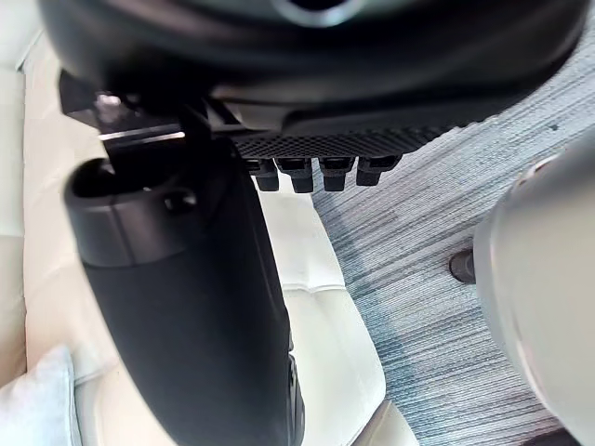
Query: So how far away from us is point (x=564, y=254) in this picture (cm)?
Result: 14.8 centimeters
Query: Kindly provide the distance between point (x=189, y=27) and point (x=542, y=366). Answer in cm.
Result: 23.0 centimeters
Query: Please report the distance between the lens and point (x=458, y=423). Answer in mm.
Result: 568 millimeters
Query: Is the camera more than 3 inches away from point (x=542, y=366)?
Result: yes
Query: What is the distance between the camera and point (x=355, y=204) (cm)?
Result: 71.6 centimeters
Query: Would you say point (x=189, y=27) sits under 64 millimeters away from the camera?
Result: yes
